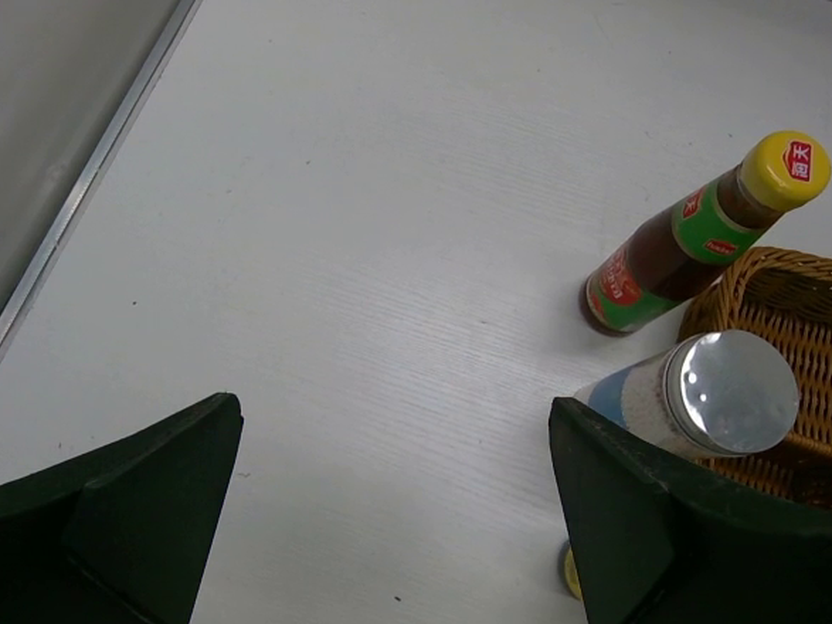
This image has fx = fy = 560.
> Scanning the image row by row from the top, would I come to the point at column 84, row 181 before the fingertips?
Yes.
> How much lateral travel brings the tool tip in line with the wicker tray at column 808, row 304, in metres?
Right by 0.290 m.
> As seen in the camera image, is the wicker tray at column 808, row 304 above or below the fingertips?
Above.
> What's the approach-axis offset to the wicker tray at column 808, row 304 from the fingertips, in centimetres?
~19.5 cm.
